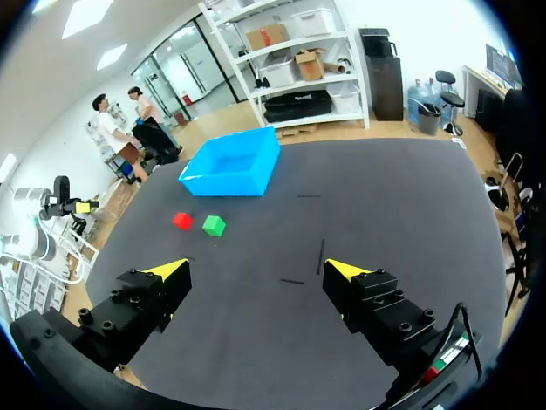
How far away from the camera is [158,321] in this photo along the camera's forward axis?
0.060 meters

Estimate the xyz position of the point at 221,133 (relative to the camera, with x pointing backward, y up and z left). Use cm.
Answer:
(-249.6, 104.3, 75.4)

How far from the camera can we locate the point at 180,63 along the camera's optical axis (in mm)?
2715

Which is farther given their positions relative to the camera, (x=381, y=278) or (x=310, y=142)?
(x=310, y=142)

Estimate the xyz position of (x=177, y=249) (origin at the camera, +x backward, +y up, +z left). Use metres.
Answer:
(-0.379, -0.104, 0.219)

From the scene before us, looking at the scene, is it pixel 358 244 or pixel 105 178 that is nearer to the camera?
pixel 358 244

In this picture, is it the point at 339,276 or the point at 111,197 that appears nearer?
the point at 339,276

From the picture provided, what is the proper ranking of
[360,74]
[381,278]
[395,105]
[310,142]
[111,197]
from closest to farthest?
1. [381,278]
2. [310,142]
3. [360,74]
4. [395,105]
5. [111,197]

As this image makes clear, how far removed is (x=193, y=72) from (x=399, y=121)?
12.507 feet

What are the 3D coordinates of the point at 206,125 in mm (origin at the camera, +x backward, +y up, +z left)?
(-3081, 1499, 1241)

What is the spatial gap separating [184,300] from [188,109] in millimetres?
4504

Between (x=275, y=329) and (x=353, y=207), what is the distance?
0.232 m

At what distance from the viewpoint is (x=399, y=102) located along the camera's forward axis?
1282 millimetres

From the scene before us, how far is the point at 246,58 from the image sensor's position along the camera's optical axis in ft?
4.207

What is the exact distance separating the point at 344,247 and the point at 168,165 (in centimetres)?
77.2

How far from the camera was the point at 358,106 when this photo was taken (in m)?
1.453

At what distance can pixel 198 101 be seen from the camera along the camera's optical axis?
3.447m

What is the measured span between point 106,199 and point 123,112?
7.484 ft

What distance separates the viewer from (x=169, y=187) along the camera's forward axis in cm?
58.1

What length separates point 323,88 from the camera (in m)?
1.686

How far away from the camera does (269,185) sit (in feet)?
1.335

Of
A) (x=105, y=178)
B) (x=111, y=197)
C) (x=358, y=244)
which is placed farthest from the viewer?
(x=105, y=178)

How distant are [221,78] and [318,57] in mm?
2673
